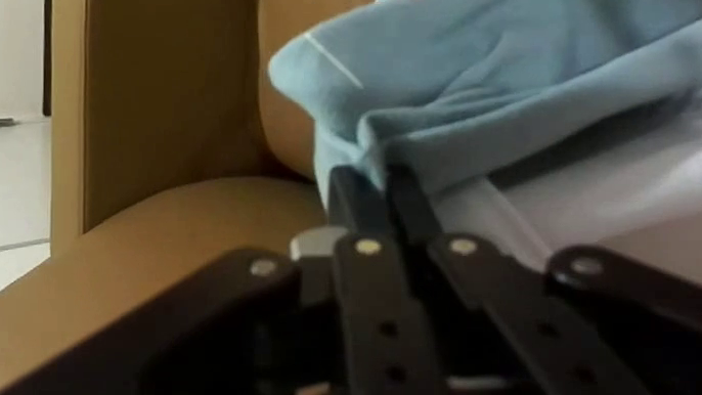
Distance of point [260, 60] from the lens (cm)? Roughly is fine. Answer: I'd say 99 centimeters.
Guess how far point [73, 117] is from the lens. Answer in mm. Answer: 884 millimeters, roughly.
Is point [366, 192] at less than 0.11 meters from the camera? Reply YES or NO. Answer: NO.
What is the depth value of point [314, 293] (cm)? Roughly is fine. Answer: About 12 centimeters from the camera.
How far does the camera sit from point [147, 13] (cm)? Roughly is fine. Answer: It's roughly 90 centimeters from the lens.
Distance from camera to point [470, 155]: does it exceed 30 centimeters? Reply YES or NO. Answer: NO.
